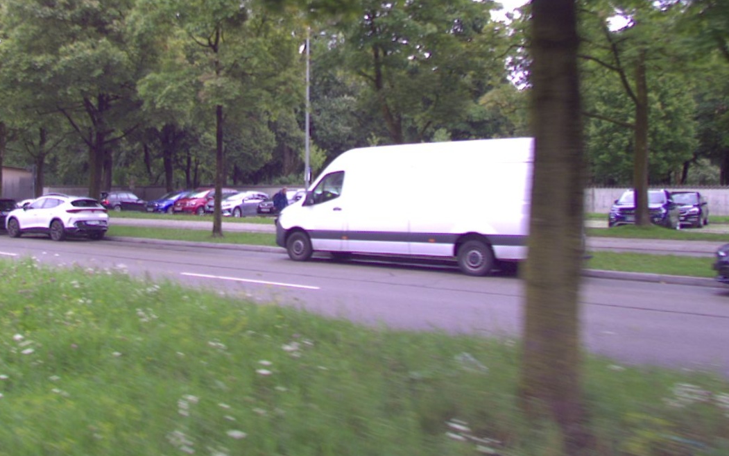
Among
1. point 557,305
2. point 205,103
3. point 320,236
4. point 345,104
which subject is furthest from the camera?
point 345,104

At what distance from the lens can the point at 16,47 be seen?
22.0 m

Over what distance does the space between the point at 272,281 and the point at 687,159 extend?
37367mm

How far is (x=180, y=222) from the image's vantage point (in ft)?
111

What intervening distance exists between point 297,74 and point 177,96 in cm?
405

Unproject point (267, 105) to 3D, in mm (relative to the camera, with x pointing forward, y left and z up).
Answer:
(19711, 2813, 3430)

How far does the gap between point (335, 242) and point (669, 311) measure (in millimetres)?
7064

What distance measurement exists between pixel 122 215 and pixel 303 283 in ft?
97.6

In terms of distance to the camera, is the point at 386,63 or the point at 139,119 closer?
the point at 386,63

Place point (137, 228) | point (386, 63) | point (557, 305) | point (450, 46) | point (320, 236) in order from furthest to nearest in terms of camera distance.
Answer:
point (137, 228) → point (450, 46) → point (386, 63) → point (320, 236) → point (557, 305)

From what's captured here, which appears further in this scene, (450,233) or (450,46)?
(450,46)

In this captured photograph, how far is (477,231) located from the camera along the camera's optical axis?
1394 cm

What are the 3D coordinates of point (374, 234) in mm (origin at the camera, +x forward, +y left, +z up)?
(15151, -186, -131)

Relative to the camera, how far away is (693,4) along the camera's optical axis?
1360cm

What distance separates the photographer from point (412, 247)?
14.6m

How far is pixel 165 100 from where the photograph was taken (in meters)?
19.2

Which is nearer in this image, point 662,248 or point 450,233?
point 450,233

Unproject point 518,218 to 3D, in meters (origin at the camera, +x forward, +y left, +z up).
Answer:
(13.57, -2.79, 0.19)

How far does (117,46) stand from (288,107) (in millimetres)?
8931

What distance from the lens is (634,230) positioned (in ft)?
74.9

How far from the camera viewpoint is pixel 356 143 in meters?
76.1

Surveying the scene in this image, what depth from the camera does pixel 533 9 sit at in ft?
12.1

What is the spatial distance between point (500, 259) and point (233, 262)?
7198 mm
